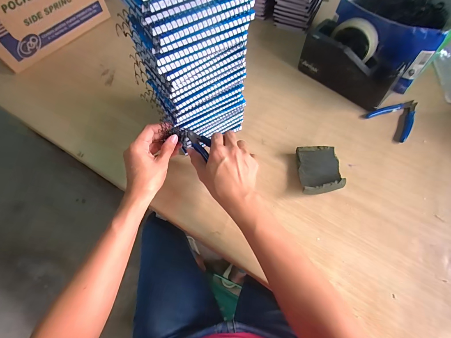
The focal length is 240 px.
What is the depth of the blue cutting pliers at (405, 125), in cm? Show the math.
Opposite edges: (363, 117), (414, 117)
True size parallel to the image plane ≈ 11.0 cm
Size in the image = 414 − 363 = 51 px
Distance = focal length × true size / size in the image = 240 × 11.0 / 51 = 51.8 cm
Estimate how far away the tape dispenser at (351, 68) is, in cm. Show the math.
Opposite edges: (305, 37), (390, 91)
True size parallel to the image plane ≈ 21.7 cm
Size in the image = √((390 − 305)² + (91 − 37)²) = 101 px
Distance = focal length × true size / size in the image = 240 × 21.7 / 101 = 51.6 cm
